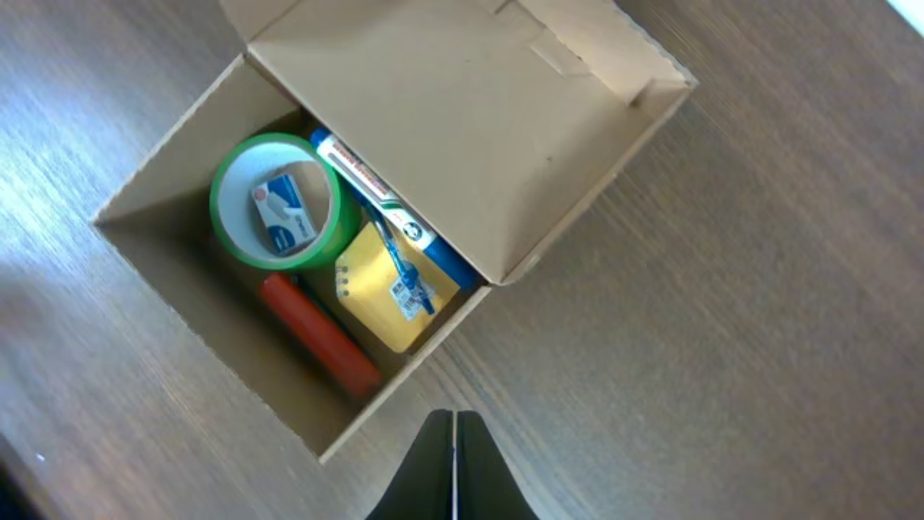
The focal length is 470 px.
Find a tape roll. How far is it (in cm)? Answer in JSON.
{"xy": [267, 152], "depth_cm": 32.2}
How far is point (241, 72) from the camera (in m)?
0.265
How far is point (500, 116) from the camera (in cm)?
26.0
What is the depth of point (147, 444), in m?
0.362
